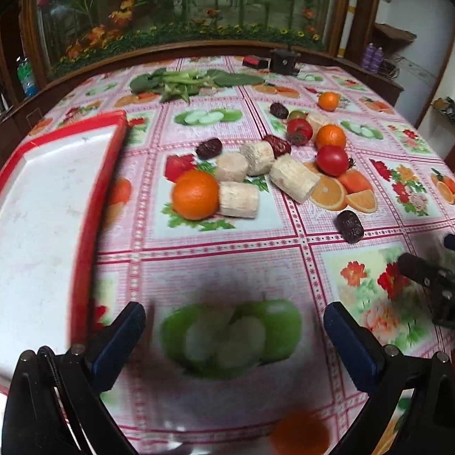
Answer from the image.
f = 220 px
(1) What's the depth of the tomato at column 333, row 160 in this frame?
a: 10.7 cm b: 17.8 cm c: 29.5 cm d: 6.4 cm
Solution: b: 17.8 cm
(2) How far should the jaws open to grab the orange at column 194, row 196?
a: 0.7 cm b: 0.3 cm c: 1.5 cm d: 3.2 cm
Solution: d: 3.2 cm
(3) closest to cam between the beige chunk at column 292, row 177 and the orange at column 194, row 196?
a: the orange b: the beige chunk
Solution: a: the orange
